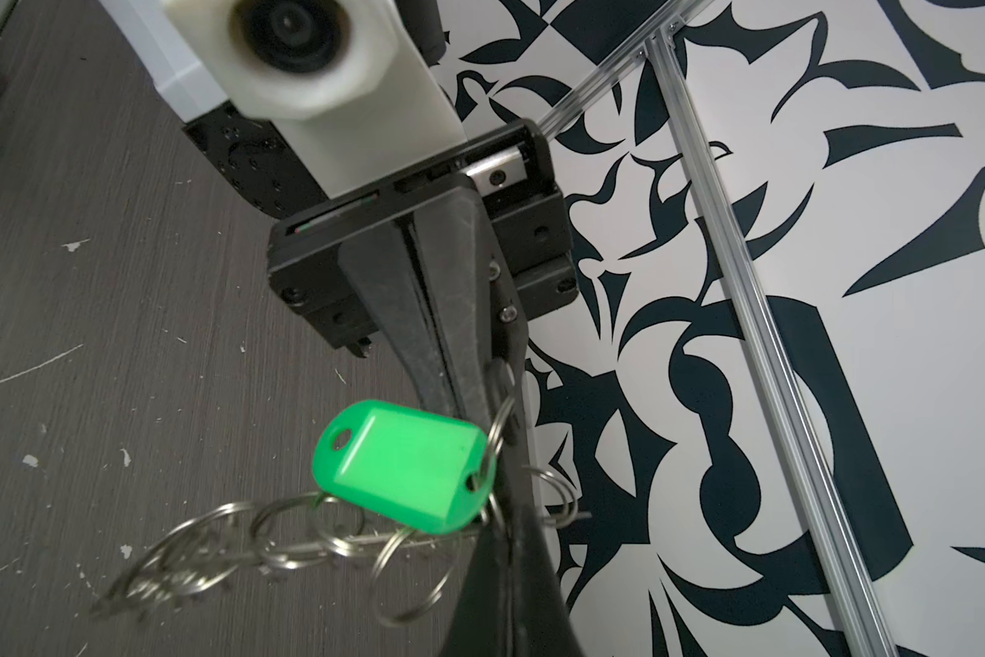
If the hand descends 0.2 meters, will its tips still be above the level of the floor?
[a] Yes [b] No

a

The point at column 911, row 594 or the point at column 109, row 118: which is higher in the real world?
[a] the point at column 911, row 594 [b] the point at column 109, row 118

a

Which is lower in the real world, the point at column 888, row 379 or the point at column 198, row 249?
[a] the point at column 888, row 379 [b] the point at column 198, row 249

b

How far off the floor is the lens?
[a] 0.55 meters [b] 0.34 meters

a

